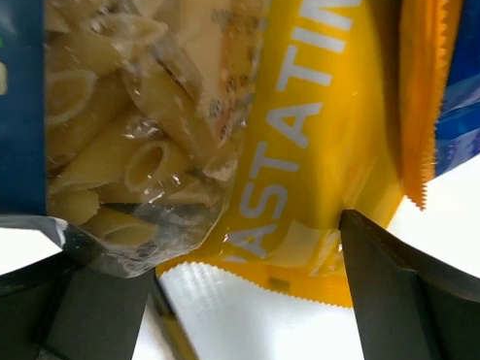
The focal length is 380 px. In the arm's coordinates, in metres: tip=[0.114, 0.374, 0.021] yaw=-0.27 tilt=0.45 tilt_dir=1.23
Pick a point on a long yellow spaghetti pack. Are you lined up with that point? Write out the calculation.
Long yellow spaghetti pack: pixel (320, 152)
Going straight down, the gripper lands at: (250, 217)
Gap right in the image ~ 0.021 m
Gap up in the image ~ 0.038 m
Image right, in the arm's axes = (cos(yaw), sin(yaw)) = (cos(-0.27), sin(-0.27)) = (0.964, -0.267)
Image up, in the arm's axes = (-sin(yaw), cos(yaw)) = (0.267, 0.964)
Move = gap right * image right + gap up * image up = 0.021 * (0.964, -0.267) + 0.038 * (0.267, 0.964) = (0.030, 0.031) m
Goal = tip + move = (0.114, 0.374) + (0.030, 0.031) = (0.144, 0.405) m
Length of the move = sqrt(0.030**2 + 0.031**2) = 0.043 m
Lined up (within 0.02 m)? 0.043 >= 0.02, so no
